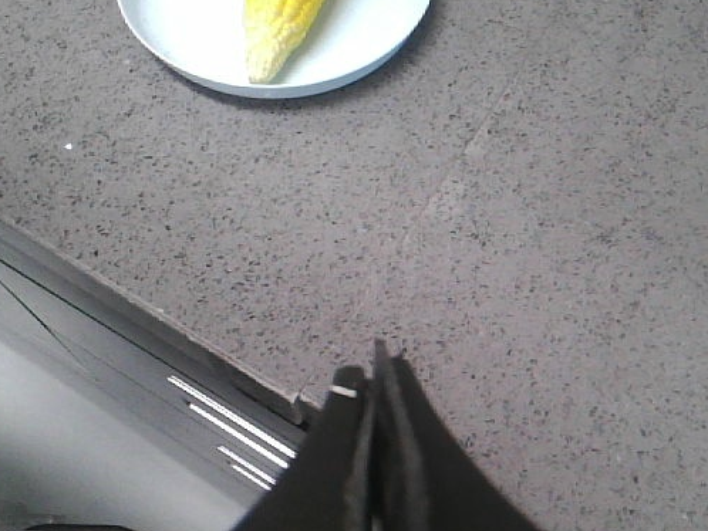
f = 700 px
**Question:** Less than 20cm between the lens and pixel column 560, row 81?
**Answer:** No

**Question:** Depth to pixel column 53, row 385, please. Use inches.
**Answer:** The depth is 42.8in.

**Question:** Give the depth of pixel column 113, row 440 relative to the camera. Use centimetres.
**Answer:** 105.4cm or so.

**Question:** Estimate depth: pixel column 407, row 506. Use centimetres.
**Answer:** Approximately 7.5cm.

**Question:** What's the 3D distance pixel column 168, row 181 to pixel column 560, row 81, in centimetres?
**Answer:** That's roughly 22.1cm.

